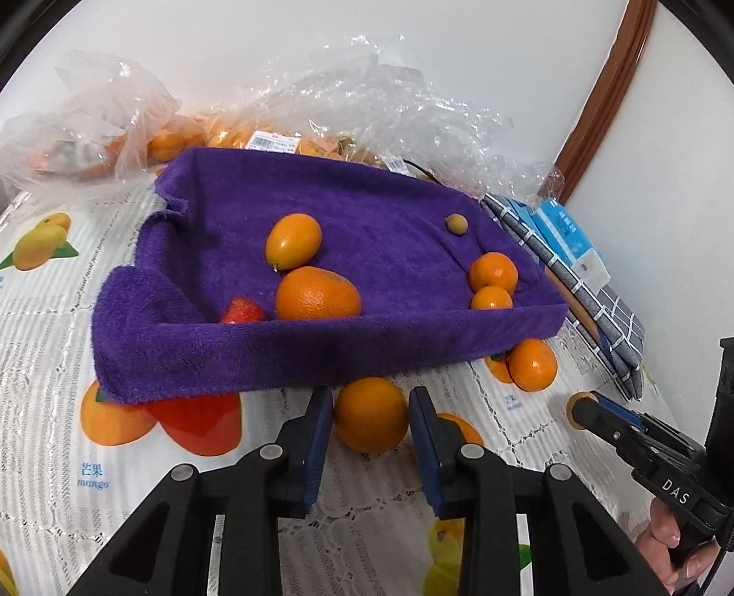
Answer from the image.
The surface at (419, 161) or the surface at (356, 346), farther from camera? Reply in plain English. Of the pair the surface at (419, 161) and the surface at (356, 346), the one farther out is the surface at (419, 161).
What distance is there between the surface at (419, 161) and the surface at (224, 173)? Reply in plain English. Straight-line distance, the surface at (419, 161) to the surface at (224, 173): 0.263 m.
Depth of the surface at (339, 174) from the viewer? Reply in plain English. The camera is separated from the surface at (339, 174) by 0.287 m.
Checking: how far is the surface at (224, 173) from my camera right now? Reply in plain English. The camera is separated from the surface at (224, 173) by 0.224 m.
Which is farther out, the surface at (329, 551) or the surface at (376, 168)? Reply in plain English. Of the surface at (329, 551) and the surface at (376, 168), the one farther from the camera is the surface at (376, 168).
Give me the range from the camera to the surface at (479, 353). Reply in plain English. The surface at (479, 353) sits 0.191 m from the camera.
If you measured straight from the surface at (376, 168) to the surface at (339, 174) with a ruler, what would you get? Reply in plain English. Straight-line distance, the surface at (376, 168) to the surface at (339, 174): 0.044 m.
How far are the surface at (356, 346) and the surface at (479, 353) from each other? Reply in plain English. As the crow flies, the surface at (356, 346) to the surface at (479, 353) is 0.101 m.
